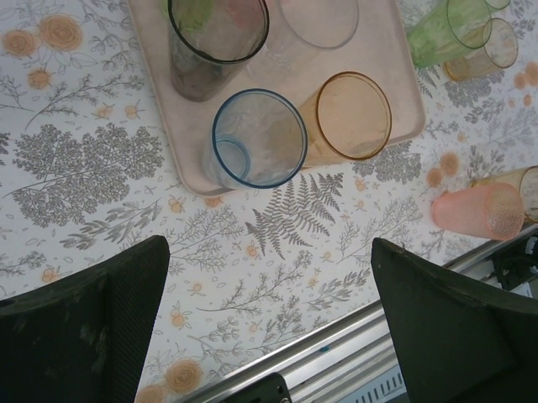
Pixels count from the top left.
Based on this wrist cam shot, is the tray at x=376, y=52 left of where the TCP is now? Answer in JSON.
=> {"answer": false}
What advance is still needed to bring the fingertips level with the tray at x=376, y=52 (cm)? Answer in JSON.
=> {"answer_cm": 40}
